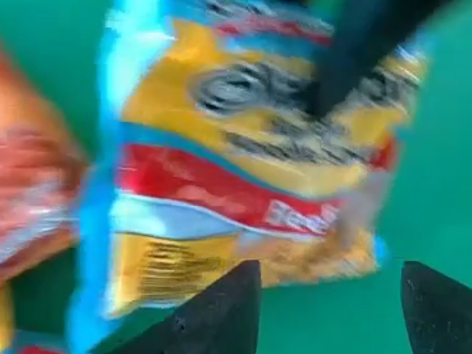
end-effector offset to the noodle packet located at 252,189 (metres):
0.023 to the left, 0.013 up, 0.034 forward
